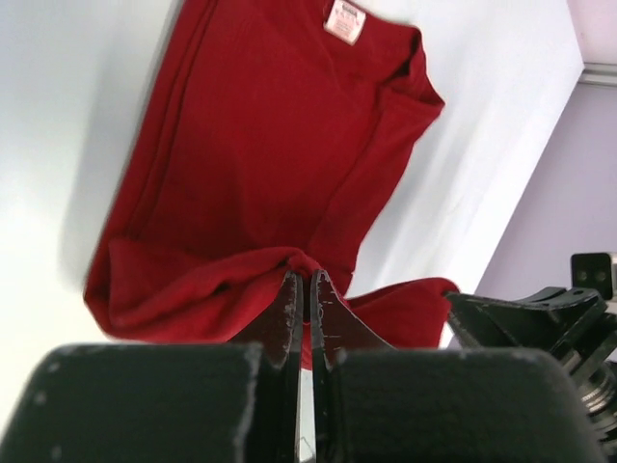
Of the two, the spot at [198, 258] and the spot at [183, 35], which one is farther back?
Of the spot at [198, 258] and the spot at [183, 35], the more remote from the camera is the spot at [198, 258].

Say the depth of the spot at [211, 177]. (Unit: mm)
From the viewpoint of this photo, the spot at [211, 177] is 234 mm away.

Guess how far the spot at [153, 285] is from the lens. (Unit: mm)
The spot at [153, 285] sits 218 mm from the camera.

Quick one: depth of the spot at [86, 245] (mm)?
The spot at [86, 245] sits 210 mm from the camera.

How far away from the viewer does the spot at [543, 159] sit (mm)?
The range from the camera to the spot at [543, 159] is 692 mm.

What's the camera depth reading for the spot at [401, 115] (mm)?
The distance between the lens and the spot at [401, 115] is 334 mm.

